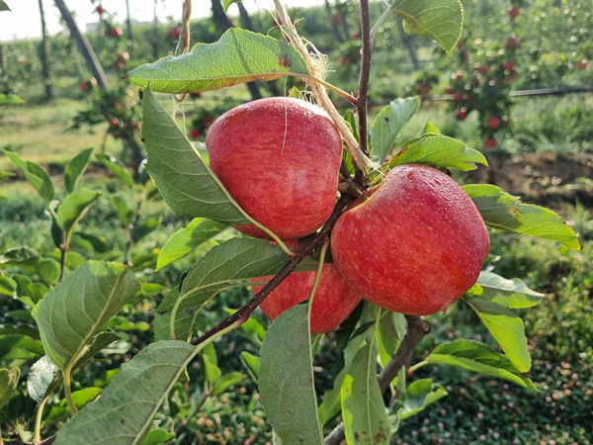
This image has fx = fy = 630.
Q: Compute the depth of the green leaf located at (222, 63) in camera coordinates. A rough figure will do.
A: 31 centimeters
Q: What's the camera's distance to the large red apple located at (412, 241)? A rough figure will do.
A: 33 centimeters
Q: Tell me the distance from the viewpoint to the spot at pixel (412, 266). A rough figure will do.
A: 33 centimeters
Q: What depth would a depth sensor at the camera report for the spot at pixel (223, 275)? A rough figure will do.
A: 33 centimeters
Q: Distance, the spot at pixel (399, 302) to the green leaf located at (222, 63)? A rough figure will do.
A: 15 centimeters
Q: If I'm looking through this camera, how far away is the spot at pixel (185, 328)? A rough figure will do.
A: 34 centimeters
